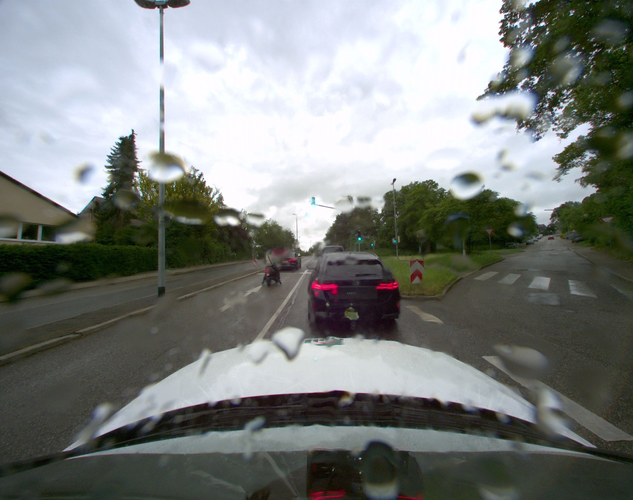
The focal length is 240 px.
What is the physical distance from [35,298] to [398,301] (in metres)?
14.5

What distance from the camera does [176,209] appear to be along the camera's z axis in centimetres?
2576

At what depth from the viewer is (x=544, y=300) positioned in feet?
20.6

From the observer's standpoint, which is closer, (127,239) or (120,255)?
(120,255)

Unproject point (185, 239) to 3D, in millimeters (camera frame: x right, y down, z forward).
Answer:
(-14563, -972, 25573)

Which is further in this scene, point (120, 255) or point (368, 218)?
point (368, 218)

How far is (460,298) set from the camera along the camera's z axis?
6935mm

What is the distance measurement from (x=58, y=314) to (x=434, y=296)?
424 inches

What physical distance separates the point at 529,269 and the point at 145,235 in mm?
29449

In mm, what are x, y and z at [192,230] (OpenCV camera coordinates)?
(-14387, -2017, 26473)

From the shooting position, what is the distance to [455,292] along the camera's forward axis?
25.5ft

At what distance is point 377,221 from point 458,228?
125ft

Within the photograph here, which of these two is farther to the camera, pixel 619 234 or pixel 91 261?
pixel 619 234

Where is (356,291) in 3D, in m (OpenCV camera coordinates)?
(0.66, 0.78, 4.35)

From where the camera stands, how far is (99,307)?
728 centimetres

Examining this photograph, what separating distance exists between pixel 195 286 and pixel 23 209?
64.9ft

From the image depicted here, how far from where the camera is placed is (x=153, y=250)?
20613mm

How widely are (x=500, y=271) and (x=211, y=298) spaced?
47.5ft

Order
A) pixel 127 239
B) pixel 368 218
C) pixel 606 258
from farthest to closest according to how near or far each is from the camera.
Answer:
pixel 368 218, pixel 127 239, pixel 606 258

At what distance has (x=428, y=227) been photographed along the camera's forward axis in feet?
62.3

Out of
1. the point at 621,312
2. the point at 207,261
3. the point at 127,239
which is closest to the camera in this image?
the point at 621,312

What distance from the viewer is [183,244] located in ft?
82.2

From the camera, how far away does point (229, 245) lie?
4062 cm
